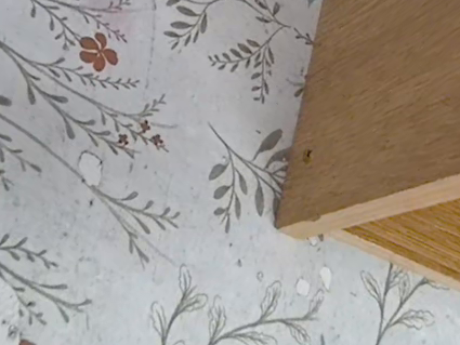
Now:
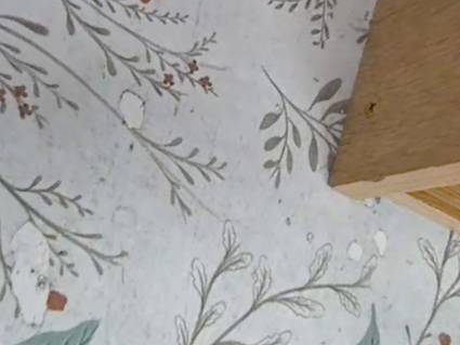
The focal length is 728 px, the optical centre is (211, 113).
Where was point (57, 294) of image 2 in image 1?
[27, 342]
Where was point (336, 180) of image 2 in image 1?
[280, 221]
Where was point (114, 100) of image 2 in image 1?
[73, 160]
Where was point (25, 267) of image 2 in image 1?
out of view
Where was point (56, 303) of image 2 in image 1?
out of view
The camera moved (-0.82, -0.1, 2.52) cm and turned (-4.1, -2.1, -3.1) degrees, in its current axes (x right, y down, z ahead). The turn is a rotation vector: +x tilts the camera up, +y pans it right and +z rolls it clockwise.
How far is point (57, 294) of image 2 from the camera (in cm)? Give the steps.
In image 1: (27, 342)
Lens distortion: small, but non-square pixels can throw off triangulation
Estimated depth ~ 21.7 cm
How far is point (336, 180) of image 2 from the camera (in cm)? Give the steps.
In image 1: (280, 221)
Lens distortion: small, but non-square pixels can throw off triangulation
Estimated depth ~ 25.4 cm
